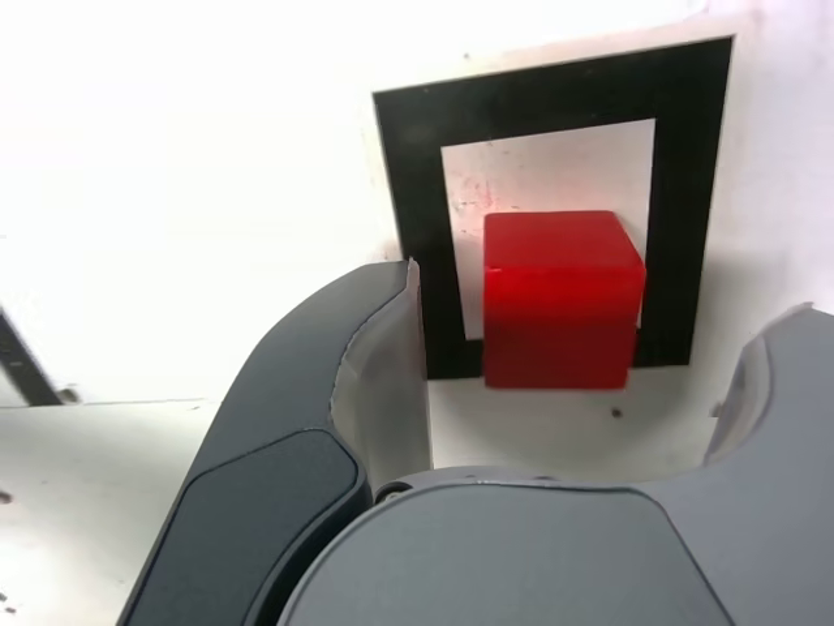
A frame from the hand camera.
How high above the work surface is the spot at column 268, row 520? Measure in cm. 12.0 centimeters
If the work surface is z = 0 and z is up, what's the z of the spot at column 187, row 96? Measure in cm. 0.0 centimeters
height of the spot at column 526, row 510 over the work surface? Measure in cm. 11.9 centimeters
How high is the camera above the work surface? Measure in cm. 15.9 centimeters
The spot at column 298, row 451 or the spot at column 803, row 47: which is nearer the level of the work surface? the spot at column 803, row 47
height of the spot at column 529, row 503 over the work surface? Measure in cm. 11.8 centimeters
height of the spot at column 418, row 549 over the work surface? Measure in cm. 12.4 centimeters
